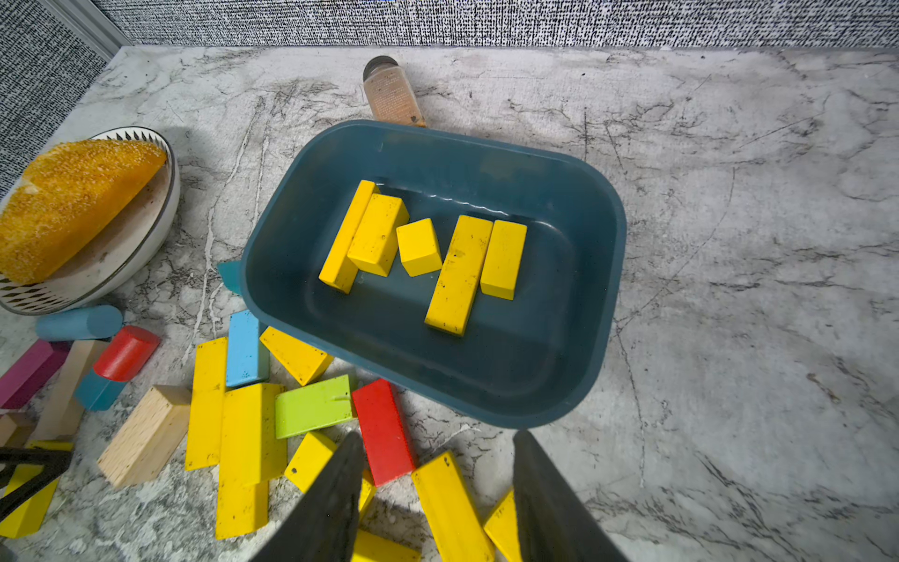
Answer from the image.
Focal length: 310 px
<question>Give three numbers, x, y, z, in centimetres: the position of the brown bottle relative to the camera, with axes x right, y down, z forward.</question>
<answer>(-4.6, -16.0, 29.7)</answer>
